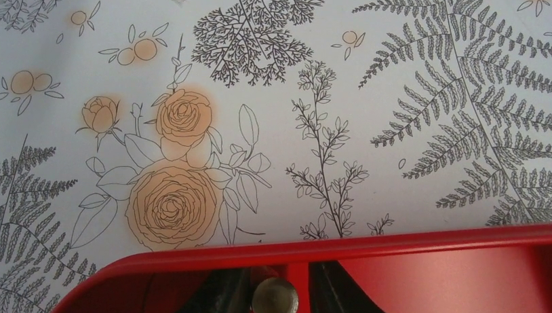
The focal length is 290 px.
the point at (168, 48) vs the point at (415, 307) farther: point at (168, 48)
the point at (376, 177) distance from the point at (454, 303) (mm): 56
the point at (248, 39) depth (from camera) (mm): 148
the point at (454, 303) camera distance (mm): 113
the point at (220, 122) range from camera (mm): 136
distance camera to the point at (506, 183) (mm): 128
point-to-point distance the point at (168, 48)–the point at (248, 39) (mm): 41
